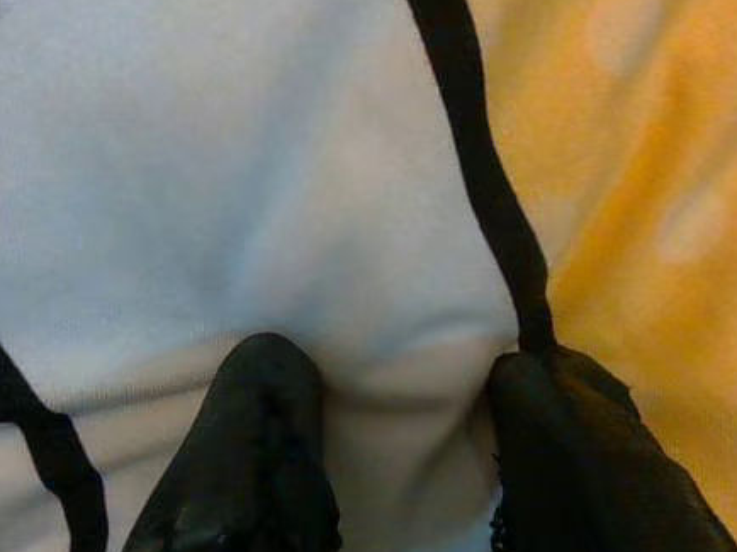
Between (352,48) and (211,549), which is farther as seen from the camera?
(352,48)

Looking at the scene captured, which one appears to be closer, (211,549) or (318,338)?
(211,549)

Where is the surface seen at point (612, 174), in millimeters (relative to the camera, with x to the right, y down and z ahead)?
(32, -13, 90)

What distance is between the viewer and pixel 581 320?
0.315 ft

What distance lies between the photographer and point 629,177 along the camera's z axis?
0.09 meters

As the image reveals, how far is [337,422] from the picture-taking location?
9.6 centimetres

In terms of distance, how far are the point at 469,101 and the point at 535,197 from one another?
15 mm

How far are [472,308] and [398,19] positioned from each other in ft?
0.12

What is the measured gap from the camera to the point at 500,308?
0.09 metres

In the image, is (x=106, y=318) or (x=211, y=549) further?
(x=106, y=318)

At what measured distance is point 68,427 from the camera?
0.335 ft

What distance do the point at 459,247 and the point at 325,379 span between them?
26 millimetres

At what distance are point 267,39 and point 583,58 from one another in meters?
0.04

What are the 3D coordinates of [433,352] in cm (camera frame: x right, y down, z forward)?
(0.9, 1.1, 9.3)

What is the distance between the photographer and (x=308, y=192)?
86 mm

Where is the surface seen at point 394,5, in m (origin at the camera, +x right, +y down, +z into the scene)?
(0.003, -0.032, 0.084)

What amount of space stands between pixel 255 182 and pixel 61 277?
3.1 cm

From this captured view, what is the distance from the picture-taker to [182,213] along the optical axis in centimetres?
8.8

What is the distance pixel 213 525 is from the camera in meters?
0.06

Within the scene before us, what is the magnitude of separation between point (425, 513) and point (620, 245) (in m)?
0.05

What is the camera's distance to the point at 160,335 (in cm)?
9.6
